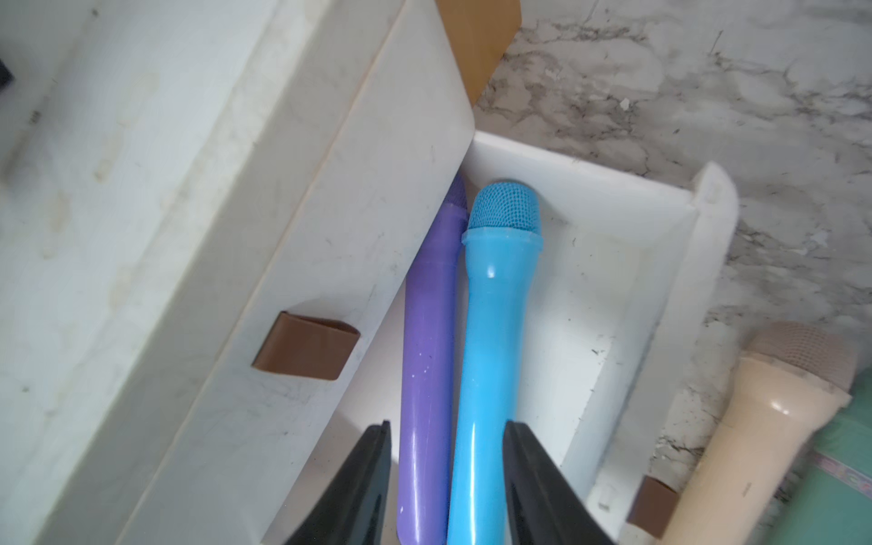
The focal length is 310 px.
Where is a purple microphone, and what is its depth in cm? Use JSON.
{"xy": [427, 353], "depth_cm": 18.9}
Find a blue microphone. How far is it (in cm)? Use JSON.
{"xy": [495, 329], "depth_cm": 17.5}
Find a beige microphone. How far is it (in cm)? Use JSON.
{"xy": [756, 425], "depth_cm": 19.0}
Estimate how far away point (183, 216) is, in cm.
8.1
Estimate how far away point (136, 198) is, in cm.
9.9
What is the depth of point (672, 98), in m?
0.28
